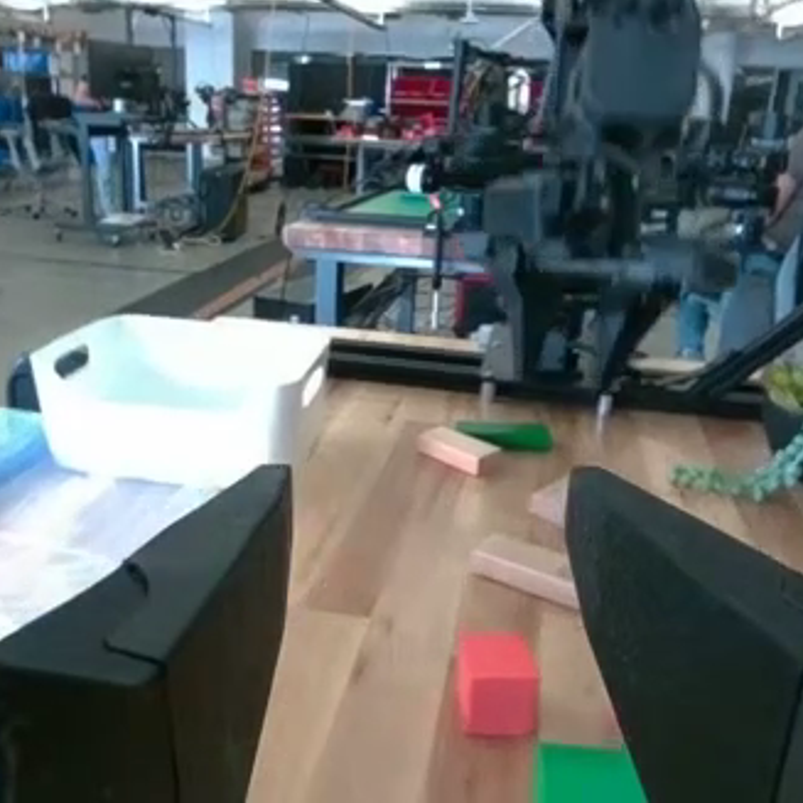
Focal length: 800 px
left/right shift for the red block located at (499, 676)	Right by 0.044 metres.
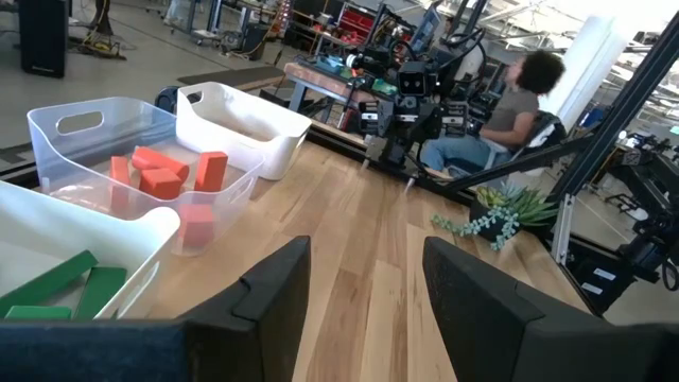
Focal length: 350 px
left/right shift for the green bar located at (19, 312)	Left by 0.204 metres.
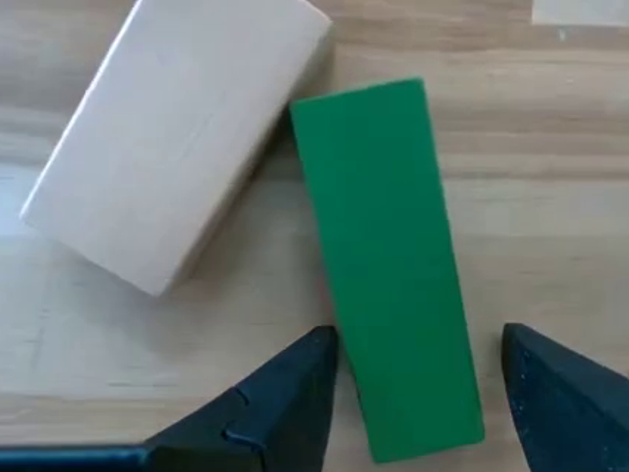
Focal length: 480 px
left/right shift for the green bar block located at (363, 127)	Left by 0.013 metres.
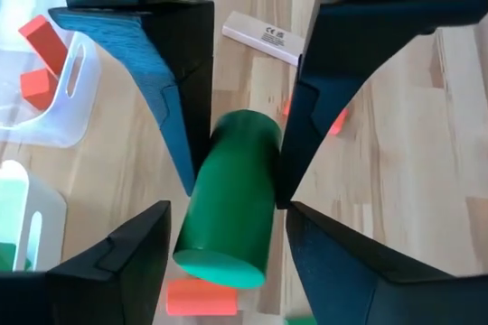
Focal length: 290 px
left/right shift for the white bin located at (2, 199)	Left by 0.224 metres.
